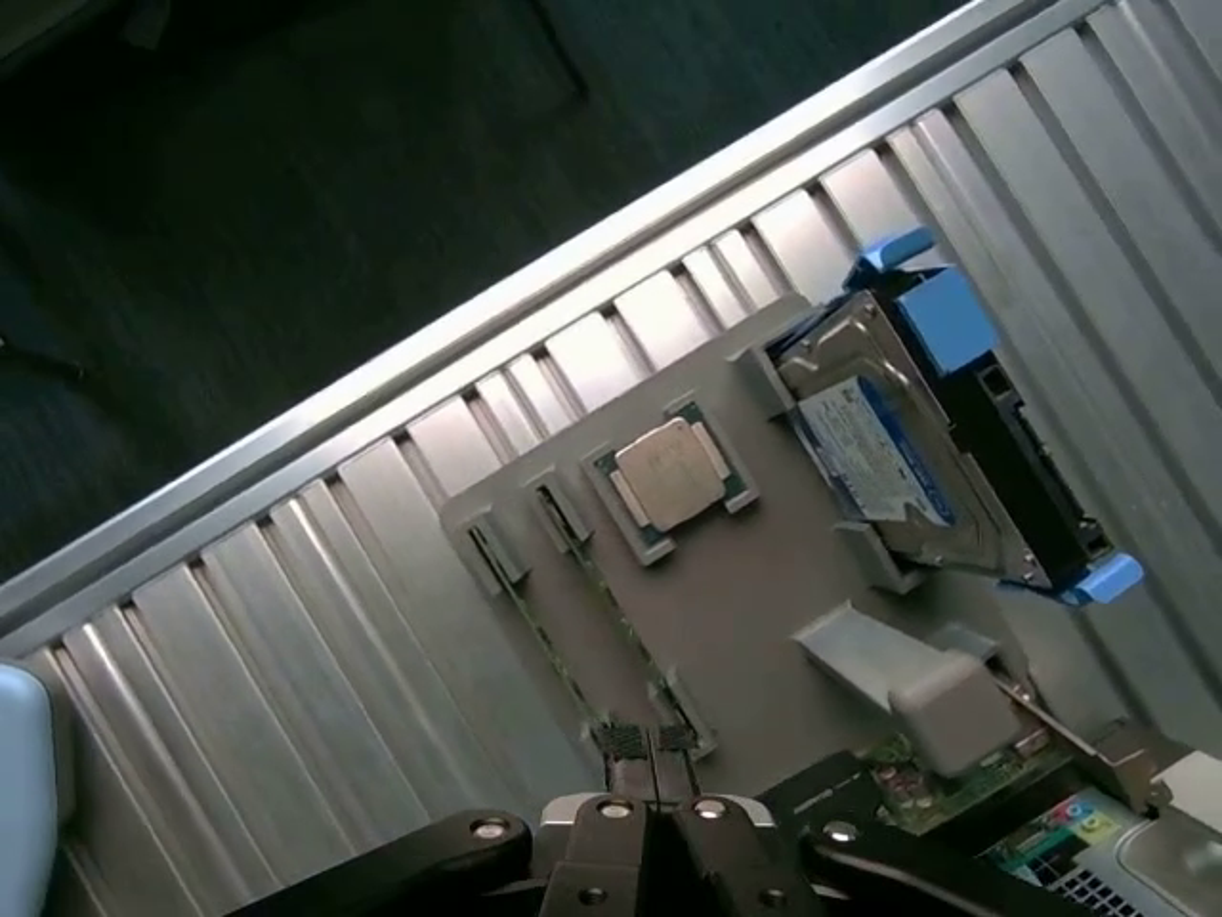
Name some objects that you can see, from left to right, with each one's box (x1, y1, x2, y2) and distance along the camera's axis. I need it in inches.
- cpu processor: [588, 401, 754, 564], 13.6 in
- light blue plastic object: [844, 227, 936, 290], 8.1 in
- green circuit board: [859, 730, 1067, 835], 11.4 in
- light blue plastic object: [897, 267, 999, 376], 8.2 in
- light blue plastic object: [1060, 552, 1144, 608], 7.9 in

